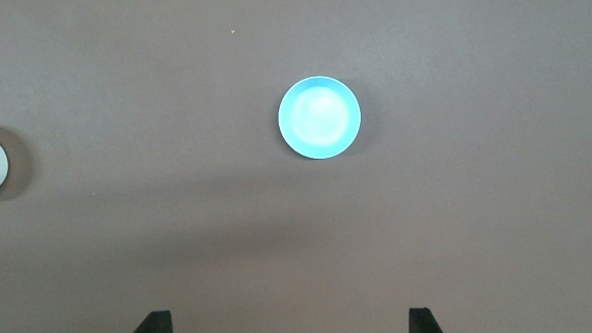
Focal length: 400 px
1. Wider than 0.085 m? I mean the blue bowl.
Yes.
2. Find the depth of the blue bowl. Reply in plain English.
Roughly 0.616 m.
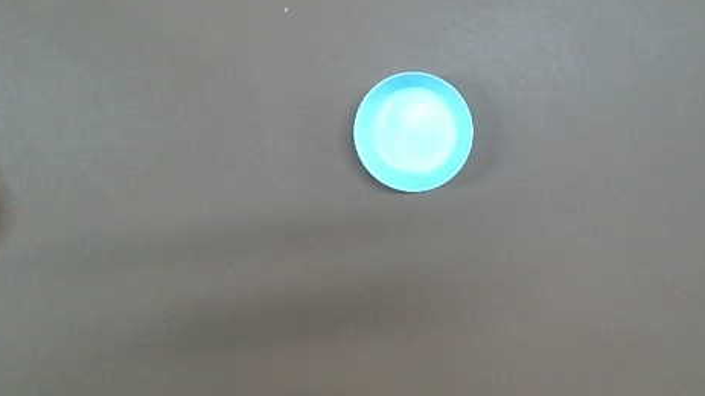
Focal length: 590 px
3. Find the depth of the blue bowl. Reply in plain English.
Roughly 0.622 m.
